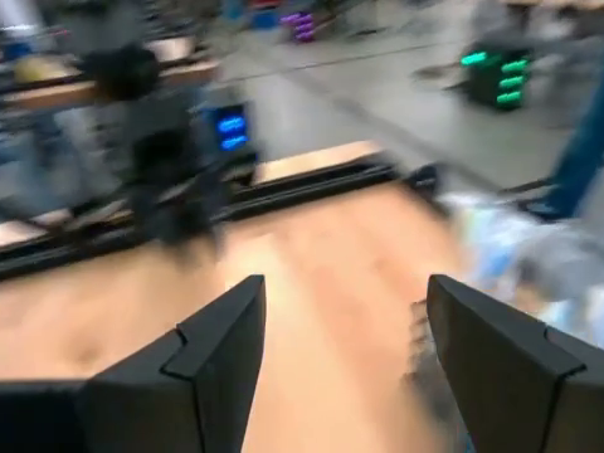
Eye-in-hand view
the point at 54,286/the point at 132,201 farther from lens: The point at 54,286.
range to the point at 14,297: 0.56 metres.
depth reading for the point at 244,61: 5.49 metres.
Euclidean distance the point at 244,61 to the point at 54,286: 5.46 metres.
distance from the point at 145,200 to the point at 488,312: 0.31 metres.
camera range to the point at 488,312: 0.08 metres.
